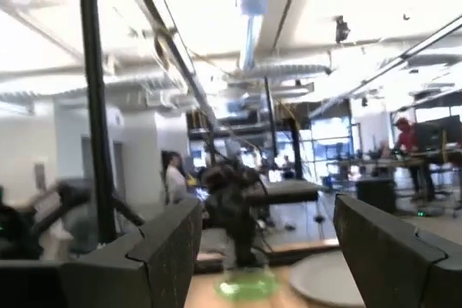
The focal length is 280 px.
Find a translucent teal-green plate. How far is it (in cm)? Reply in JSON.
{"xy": [245, 286], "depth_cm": 63.1}
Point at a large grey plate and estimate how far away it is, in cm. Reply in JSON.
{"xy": [320, 278], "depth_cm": 63.2}
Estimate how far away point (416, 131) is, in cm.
426.6
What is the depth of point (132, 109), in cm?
520.5
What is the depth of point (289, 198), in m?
1.222
